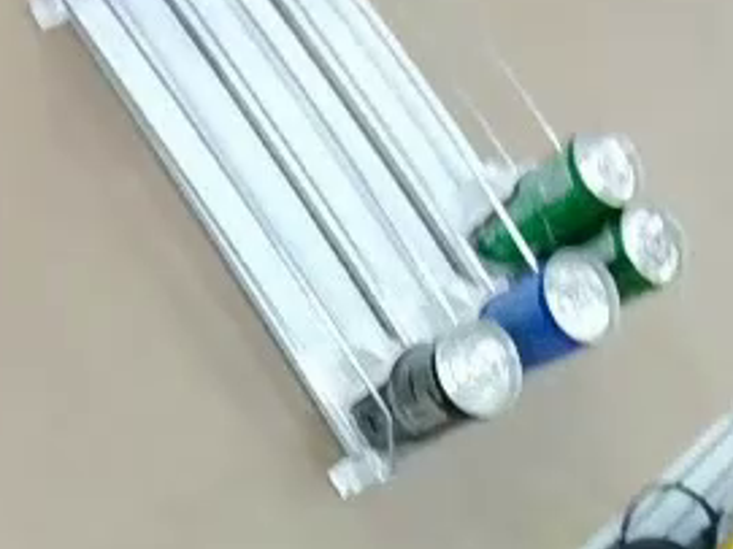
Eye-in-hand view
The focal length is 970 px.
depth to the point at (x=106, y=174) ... 60.4cm
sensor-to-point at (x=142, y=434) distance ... 55.7cm
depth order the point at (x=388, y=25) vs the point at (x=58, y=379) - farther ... the point at (x=388, y=25)
